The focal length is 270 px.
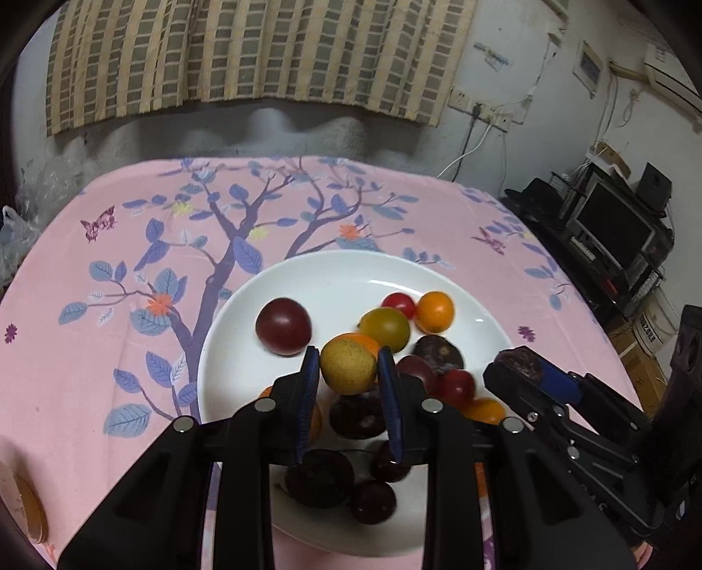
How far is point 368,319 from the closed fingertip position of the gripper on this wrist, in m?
0.08

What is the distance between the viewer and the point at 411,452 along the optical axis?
2.55 inches

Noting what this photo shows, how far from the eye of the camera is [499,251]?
402mm

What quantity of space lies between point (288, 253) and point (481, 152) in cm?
105.6

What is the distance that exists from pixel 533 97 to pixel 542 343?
1179 millimetres

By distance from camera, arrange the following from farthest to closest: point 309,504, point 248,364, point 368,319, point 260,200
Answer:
point 260,200, point 368,319, point 248,364, point 309,504

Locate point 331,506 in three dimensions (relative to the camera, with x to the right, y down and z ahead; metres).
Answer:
(-0.009, 0.120, 0.113)

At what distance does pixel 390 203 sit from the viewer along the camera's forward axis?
0.42 m

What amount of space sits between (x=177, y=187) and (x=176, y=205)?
2.29 inches

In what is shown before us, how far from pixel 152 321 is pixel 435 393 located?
0.23m

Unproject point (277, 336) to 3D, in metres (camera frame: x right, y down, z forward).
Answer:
(-0.049, 0.033, 0.180)

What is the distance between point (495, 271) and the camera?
0.35m

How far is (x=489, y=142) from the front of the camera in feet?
2.98

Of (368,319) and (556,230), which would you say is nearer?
(368,319)

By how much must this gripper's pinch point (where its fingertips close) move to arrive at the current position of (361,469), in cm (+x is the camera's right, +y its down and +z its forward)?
(0.9, 7.9, 1.2)

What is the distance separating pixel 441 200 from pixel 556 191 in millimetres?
860

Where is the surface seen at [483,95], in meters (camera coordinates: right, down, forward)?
(0.535, -0.759, 0.755)

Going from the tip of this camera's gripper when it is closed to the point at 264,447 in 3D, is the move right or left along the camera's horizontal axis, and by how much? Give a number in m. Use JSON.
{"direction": "left", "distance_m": 0.023}

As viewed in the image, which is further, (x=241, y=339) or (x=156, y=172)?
(x=156, y=172)

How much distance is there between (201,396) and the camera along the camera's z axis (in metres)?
0.13

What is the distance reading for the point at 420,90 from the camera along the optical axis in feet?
2.12

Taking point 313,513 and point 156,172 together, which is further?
point 156,172

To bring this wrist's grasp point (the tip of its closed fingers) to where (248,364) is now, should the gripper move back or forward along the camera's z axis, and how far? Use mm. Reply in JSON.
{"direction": "forward", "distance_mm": 50}

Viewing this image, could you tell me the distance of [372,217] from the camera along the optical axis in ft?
1.20

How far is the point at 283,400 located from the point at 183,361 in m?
0.14

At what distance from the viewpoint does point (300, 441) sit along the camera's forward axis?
0.07m

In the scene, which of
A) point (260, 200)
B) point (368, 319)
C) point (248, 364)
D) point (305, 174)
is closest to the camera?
point (248, 364)
